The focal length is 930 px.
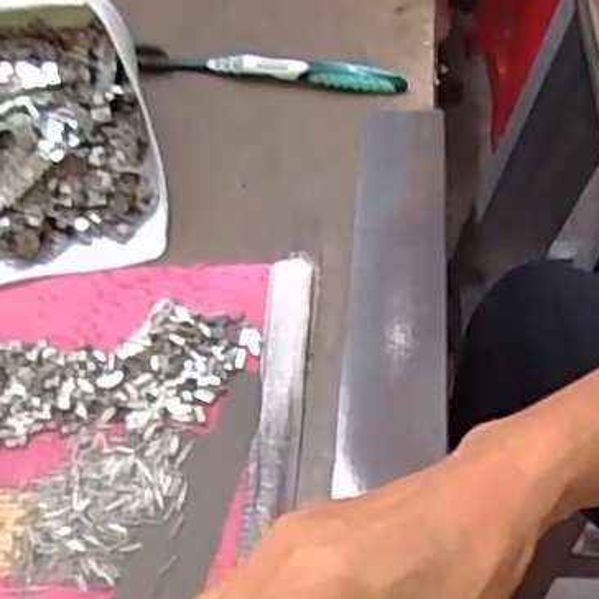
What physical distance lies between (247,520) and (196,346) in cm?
8.9

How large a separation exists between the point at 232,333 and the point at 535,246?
70.3 cm

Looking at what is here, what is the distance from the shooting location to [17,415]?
17.49 inches

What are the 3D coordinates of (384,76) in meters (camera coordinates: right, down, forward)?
(0.052, -0.138, 0.563)

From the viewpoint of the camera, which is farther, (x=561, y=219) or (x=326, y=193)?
(x=561, y=219)

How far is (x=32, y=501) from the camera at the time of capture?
41.9 centimetres

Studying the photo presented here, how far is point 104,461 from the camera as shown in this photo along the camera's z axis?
16.70 inches

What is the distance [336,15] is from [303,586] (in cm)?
43.5

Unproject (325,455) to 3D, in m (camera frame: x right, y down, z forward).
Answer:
(0.012, 0.069, 0.426)

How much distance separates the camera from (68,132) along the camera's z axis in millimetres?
522

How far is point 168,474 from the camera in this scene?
16.38 inches

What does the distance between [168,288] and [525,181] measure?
59.7 centimetres

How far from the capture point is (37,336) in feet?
1.567

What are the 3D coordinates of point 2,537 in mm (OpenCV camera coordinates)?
(-124, 98, 412)

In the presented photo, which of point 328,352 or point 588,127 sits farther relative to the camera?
point 588,127

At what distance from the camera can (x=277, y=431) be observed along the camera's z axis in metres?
0.423

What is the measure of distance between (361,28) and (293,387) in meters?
0.286

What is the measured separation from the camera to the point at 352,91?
0.572m

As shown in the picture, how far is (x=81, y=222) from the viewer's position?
51.8 cm

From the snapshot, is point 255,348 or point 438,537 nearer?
point 438,537

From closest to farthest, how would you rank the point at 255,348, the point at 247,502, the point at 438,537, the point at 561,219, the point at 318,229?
the point at 438,537, the point at 247,502, the point at 255,348, the point at 318,229, the point at 561,219

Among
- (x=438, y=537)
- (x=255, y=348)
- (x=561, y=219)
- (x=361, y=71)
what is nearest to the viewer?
(x=438, y=537)

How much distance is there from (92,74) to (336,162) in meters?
0.152
